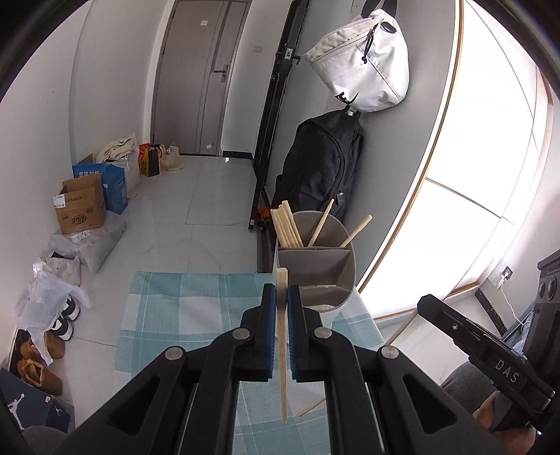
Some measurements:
> In terms of distance to the camera, which is greater: the spot at pixel column 245, row 203 or the spot at pixel column 219, row 124?
A. the spot at pixel column 245, row 203
B. the spot at pixel column 219, row 124
B. the spot at pixel column 219, row 124
> Is the spot at pixel column 189, row 182 more remote from the camera than the spot at pixel column 244, row 288?
A. No
B. Yes
B. Yes
> Range to the spot at pixel column 95, row 256?
A. 0.70 m
B. 0.38 m
C. 0.20 m
D. 0.11 m
A. 0.70 m
> What's the depth to the spot at pixel column 411, row 235?
A. 0.76 m
B. 0.46 m
B. 0.46 m
